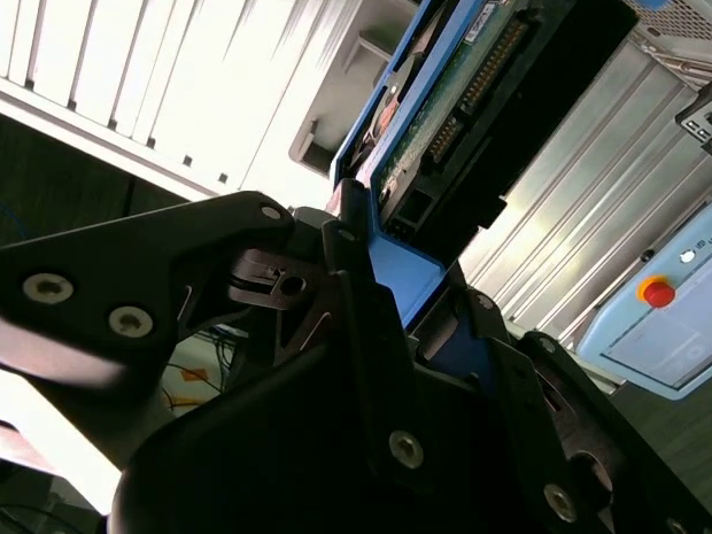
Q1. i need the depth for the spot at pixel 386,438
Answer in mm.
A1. 67 mm

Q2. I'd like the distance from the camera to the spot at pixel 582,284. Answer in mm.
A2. 565 mm

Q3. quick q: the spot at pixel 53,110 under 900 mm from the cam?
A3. yes

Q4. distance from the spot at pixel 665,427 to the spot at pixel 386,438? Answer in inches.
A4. 96.0 in

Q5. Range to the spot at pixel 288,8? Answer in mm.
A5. 405 mm

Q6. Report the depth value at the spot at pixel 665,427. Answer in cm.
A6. 197.5 cm

